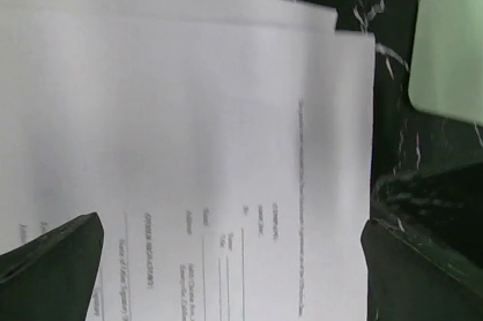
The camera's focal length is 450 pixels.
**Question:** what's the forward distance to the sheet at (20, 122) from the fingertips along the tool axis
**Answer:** 6.4 cm

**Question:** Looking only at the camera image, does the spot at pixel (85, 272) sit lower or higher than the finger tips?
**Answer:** lower

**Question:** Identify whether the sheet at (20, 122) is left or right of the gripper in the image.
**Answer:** left

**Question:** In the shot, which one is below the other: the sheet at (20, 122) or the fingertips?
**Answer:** the fingertips

